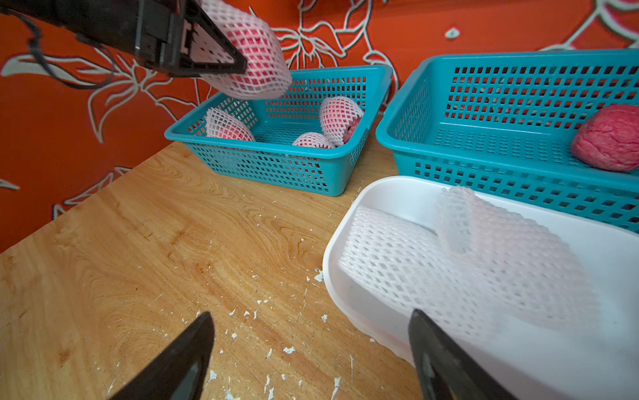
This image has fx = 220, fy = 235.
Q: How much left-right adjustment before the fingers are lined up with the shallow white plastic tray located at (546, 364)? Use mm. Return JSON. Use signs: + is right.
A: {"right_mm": 187}
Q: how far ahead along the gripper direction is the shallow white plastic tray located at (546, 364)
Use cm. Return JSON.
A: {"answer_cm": 4.3}
